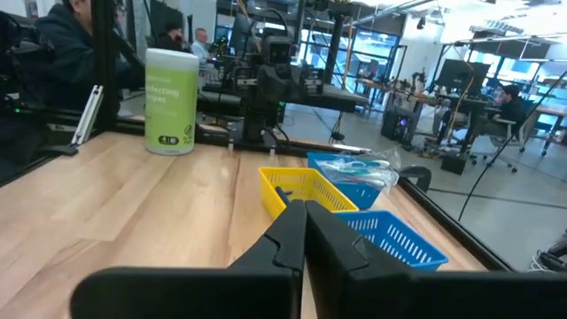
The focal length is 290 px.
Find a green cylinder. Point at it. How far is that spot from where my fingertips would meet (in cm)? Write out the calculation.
Where the fingertips would meet: at (308, 209), depth: about 10.9 cm
Green cylinder: at (172, 66), depth: about 55.7 cm
Ahead = object depth - fingertip depth = 55.7 - 10.9 = 44.8 cm
Right of the fingertips: about -22.2 cm
Down from the fingertips: about -20.1 cm
Total distance = sqrt(ahead^2 + right^2 + down^2) = sqrt(44.8^2 + (-22.2)^2 + (-20.1)^2) = 53.9 cm
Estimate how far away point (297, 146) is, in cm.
80.8
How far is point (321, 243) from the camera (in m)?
0.08
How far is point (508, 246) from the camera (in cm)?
223.4
